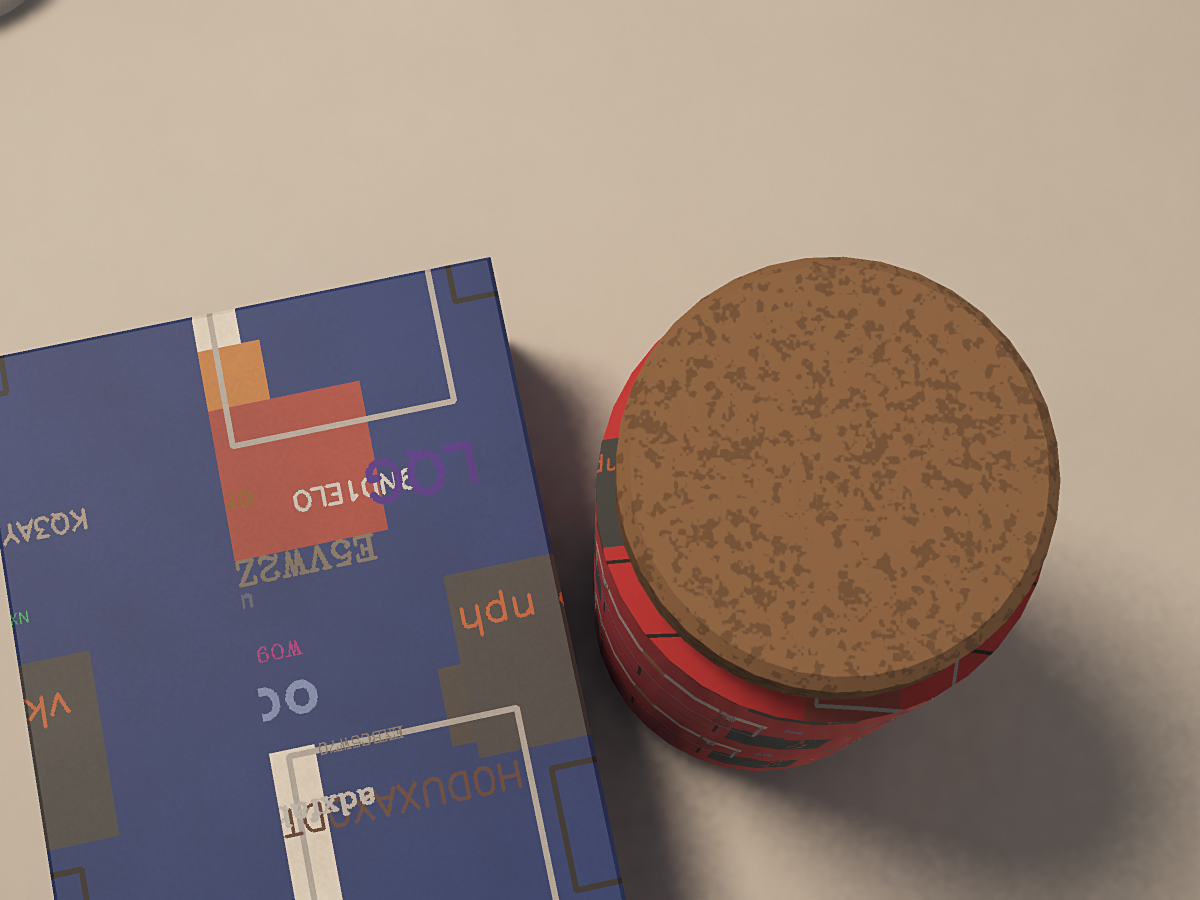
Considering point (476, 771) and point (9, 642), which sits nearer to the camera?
point (476, 771)

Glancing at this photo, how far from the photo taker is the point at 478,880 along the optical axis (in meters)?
0.371

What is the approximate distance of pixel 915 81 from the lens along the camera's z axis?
46.8 centimetres

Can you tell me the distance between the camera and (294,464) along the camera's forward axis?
387 mm

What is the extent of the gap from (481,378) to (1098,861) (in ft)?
0.548

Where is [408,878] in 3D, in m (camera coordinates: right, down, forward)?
(-0.035, 0.078, 0.371)

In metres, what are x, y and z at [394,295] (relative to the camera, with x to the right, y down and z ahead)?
(-0.039, -0.030, 0.394)

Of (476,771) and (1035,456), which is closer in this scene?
(1035,456)

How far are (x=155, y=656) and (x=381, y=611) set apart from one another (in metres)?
0.042

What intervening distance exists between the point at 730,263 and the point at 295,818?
0.162 m

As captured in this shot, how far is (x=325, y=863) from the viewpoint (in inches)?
14.64

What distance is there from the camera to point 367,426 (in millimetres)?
389

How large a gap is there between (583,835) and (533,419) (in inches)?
4.33

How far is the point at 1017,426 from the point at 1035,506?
1.2 cm

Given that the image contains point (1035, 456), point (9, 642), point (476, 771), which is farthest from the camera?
point (9, 642)

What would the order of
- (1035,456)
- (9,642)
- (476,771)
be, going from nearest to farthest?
1. (1035,456)
2. (476,771)
3. (9,642)

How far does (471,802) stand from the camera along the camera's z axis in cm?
37.4

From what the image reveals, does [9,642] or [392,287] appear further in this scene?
[9,642]

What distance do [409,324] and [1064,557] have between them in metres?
0.154

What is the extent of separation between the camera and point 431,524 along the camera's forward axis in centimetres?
38.5

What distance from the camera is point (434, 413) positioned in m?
0.390

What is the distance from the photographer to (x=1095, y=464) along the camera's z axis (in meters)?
0.450

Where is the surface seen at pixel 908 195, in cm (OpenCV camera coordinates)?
(6.9, -5.7, 46.2)
